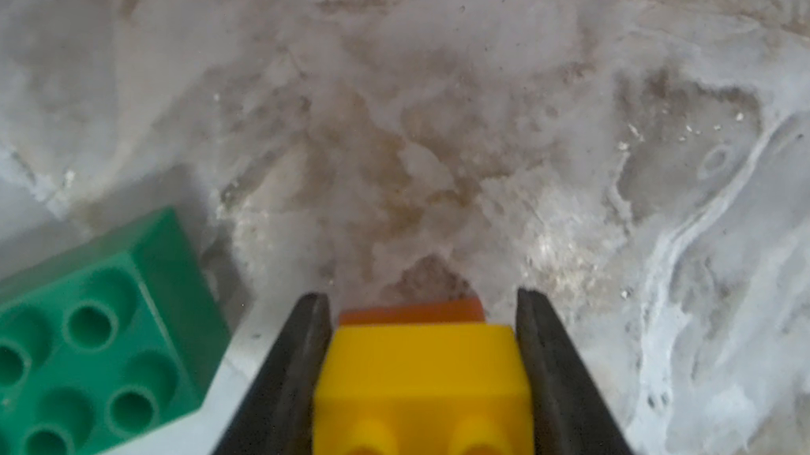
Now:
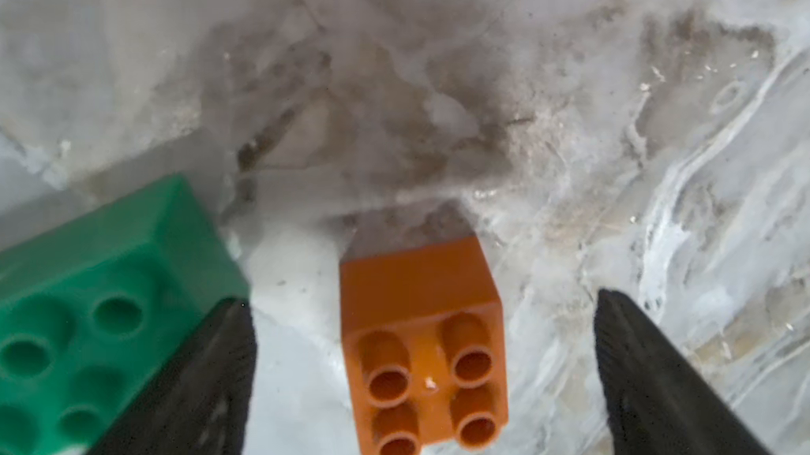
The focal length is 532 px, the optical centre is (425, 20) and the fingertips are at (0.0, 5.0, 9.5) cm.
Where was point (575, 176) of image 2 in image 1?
[557, 239]
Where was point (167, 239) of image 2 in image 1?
[146, 262]
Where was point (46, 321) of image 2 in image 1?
[28, 333]
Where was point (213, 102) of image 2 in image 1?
[202, 140]
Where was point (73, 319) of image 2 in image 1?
[51, 332]
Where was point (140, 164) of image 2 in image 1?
[132, 197]
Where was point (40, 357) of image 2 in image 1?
[16, 365]
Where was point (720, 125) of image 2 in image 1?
[711, 193]
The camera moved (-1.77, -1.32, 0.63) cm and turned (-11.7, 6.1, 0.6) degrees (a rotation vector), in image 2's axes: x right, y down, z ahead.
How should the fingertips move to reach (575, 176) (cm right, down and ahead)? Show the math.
Same point in image 1: (557, 239)
Lens distortion: small
Corrected for the turn = (557, 239) rotated by (11.7, -6.1, -0.6) degrees = (494, 116)
Parallax in x = 494 − 575 = -81 px
Pixels from centre = 494 − 425 = 69 px
Depth = (focal length × move right − pixels from centre × move ahead) / parallax = (532 × (-1.77) − 69 × 0.63) / (-81) = (-941.64 − 43.47) / (-81) = -985.11 / (-81) = 12.2 cm
Right of the camera ≈ 3.5 cm
Down from the camera ≈ 3.3 cm
Offset = (right, down, depth) − fingertips = (3.5, 3.3, 12.2) − (0.0, 5.0, 9.5) = (3.5, -1.7, 2.7) cm
Between the fingers? no
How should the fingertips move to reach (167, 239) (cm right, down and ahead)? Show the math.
Same point in image 1: (146, 262)
Lens distortion: small
Corrected for the turn = (146, 262) rotated by (11.7, -6.1, -0.6) degrees = (94, 154)
Parallax in y = 154 − 239 = -85 px
Pixels from centre = 154 − 20 = 134 px
Depth = (focal length × move down − pixels from centre × move ahead) / parallax = (532 × (-1.32) − 134 × 0.63) / (-85) = (-702.24 − 84.42) / (-85) = -786.66 / (-85) = 9.3 cm
Right of the camera ≈ -4.5 cm
Down from the camera ≈ 3.6 cm
Offset = (right, down, depth) − fingertips = (-4.5, 3.6, 9.3) − (0.0, 5.0, 9.5) = (-4.5, -1.4, -0.2) cm
Between the fingers? maybe
